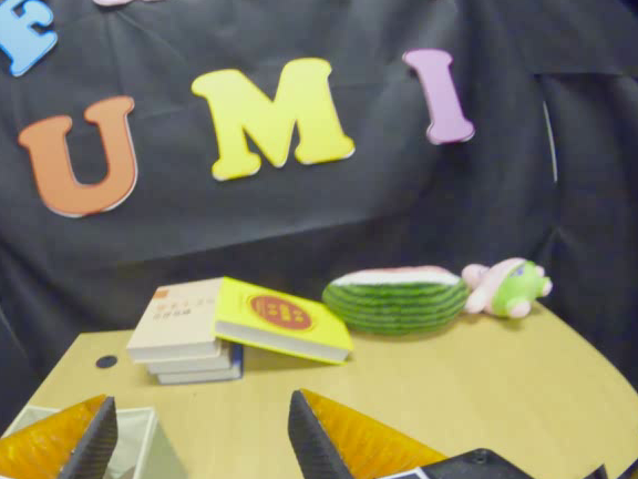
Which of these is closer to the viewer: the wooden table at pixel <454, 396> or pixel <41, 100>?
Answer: wooden table at pixel <454, 396>
